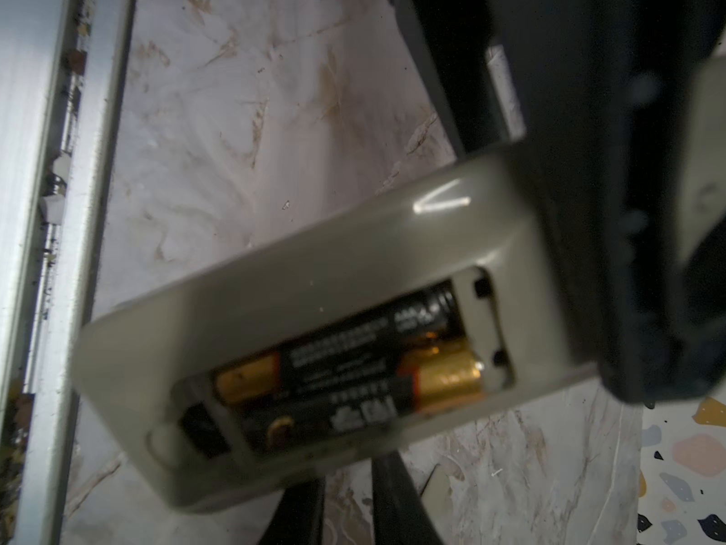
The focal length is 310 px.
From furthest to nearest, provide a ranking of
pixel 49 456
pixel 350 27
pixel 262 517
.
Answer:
pixel 350 27, pixel 262 517, pixel 49 456

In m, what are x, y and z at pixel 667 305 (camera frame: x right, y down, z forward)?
(0.043, 0.004, 0.045)

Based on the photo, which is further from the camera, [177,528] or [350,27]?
[350,27]

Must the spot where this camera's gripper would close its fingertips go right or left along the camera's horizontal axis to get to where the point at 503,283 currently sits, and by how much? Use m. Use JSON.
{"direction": "right", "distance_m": 0.028}

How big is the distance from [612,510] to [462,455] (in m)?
0.369

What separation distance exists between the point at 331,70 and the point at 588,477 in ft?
1.700

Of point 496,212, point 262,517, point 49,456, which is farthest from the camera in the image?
point 262,517

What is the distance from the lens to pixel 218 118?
0.153m

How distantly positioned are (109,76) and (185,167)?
4.4 centimetres

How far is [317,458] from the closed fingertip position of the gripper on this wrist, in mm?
38

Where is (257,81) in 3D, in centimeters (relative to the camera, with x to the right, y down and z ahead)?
(-5.8, -9.7, 16.3)

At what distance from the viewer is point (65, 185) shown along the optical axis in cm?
12.2

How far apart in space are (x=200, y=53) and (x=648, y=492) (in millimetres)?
805

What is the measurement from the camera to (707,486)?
0.485 meters

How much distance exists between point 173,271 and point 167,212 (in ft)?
0.086

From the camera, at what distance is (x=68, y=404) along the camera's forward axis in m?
0.123

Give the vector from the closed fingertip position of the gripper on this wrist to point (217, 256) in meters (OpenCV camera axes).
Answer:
(-0.069, -0.057, 0.059)

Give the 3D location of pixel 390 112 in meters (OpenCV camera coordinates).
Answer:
(0.019, -0.105, 0.215)

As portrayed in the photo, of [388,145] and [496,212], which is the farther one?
[388,145]

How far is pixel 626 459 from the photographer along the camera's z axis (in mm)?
478

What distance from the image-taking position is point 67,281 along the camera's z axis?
0.400 feet

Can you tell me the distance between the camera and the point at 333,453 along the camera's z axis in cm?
6.0

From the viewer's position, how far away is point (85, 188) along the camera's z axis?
125 millimetres

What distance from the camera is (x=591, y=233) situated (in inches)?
1.60

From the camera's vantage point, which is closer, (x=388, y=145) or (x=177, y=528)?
(x=177, y=528)

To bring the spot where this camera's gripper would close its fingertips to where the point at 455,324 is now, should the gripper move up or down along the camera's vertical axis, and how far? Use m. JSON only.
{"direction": "up", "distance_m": 0.041}

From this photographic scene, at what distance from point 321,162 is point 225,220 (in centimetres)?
6.7
